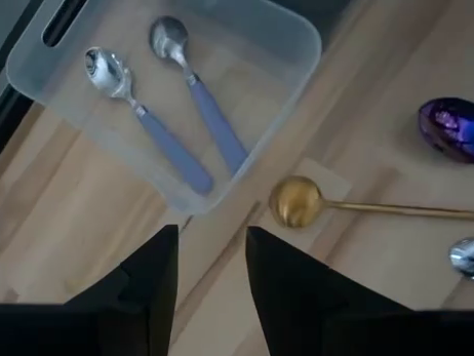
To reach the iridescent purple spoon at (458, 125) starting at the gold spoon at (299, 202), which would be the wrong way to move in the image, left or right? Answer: Left.
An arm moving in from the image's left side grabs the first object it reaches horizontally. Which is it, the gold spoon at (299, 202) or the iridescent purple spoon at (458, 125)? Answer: The gold spoon.
